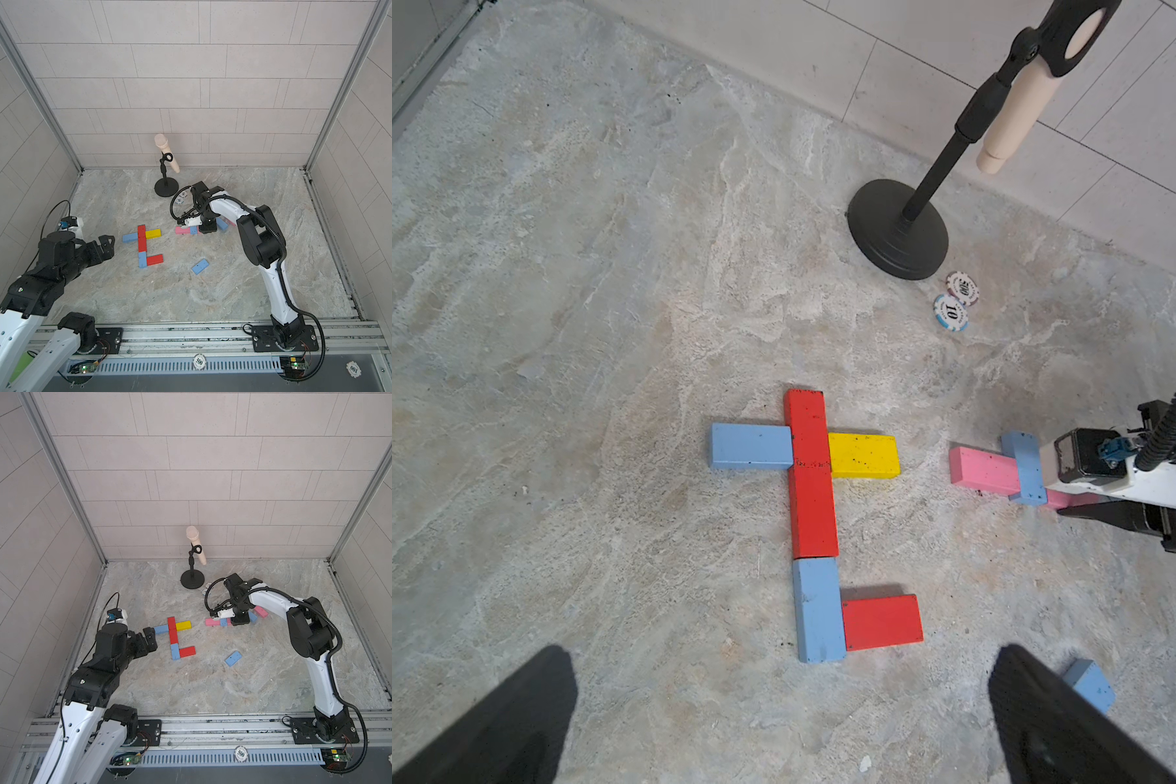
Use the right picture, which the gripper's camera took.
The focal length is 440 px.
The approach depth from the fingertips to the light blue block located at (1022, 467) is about 26.1 cm.
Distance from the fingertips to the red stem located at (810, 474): 22.7 cm.
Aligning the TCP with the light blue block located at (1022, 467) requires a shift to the right.
